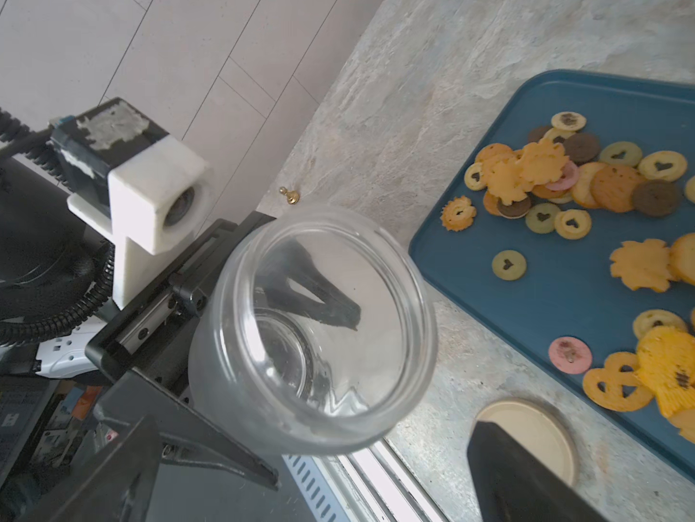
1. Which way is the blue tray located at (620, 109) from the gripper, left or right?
I'm going with right.
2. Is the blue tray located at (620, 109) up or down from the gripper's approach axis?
Shift up.
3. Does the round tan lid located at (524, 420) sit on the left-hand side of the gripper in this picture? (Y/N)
N.
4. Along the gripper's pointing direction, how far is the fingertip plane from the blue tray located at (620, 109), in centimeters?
About 29.9 cm.
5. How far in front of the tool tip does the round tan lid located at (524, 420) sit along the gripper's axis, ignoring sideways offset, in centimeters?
Something like 14.4 cm.
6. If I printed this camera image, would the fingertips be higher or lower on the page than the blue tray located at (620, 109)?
In the camera image, the fingertips appear lower than the blue tray located at (620, 109).
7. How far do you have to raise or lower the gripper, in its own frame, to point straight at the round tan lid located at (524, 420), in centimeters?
Move the gripper 18.0 cm down.
